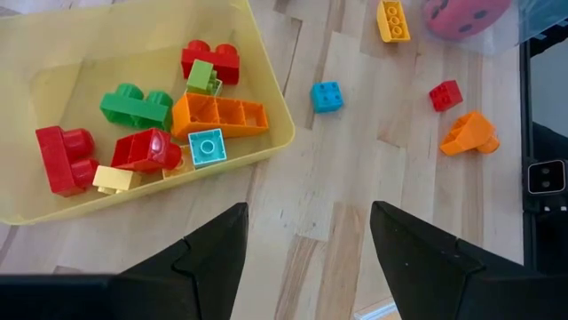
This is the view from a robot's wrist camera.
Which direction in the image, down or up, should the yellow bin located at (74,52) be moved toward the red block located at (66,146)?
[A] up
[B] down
B
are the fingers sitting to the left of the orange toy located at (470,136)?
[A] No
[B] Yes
B
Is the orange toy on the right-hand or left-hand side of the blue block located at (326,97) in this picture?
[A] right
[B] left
A
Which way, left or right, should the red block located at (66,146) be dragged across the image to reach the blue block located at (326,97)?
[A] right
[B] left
A
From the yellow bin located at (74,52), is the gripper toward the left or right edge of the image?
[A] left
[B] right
B
